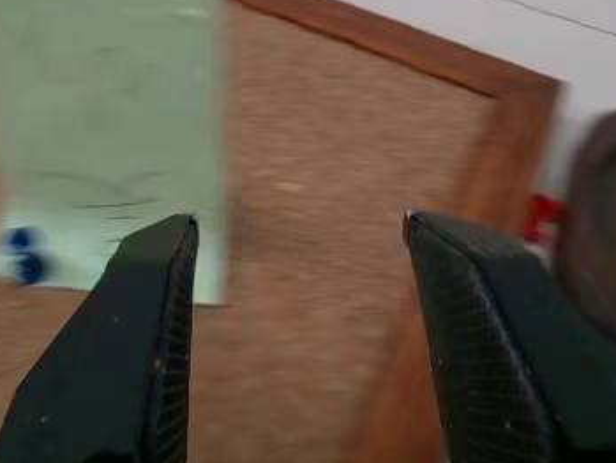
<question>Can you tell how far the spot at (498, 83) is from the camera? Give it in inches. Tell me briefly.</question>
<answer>Somewhere near 8.1in.</answer>
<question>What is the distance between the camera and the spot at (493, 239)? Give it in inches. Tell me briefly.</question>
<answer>It's 3.4in away.</answer>
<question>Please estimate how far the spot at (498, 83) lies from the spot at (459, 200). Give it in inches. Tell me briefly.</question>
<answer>2.0in or so.</answer>
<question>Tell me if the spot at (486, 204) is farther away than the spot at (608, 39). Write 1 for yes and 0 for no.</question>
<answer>0</answer>
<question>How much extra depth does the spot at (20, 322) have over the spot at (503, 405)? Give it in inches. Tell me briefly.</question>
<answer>I'd say 2.6in.</answer>
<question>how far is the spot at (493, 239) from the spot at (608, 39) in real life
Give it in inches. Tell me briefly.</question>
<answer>It comes to 7.9in.</answer>
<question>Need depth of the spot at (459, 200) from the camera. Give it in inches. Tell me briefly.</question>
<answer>Around 6.9in.</answer>
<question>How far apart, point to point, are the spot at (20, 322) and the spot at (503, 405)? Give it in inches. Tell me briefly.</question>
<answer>I get 4.0in.</answer>
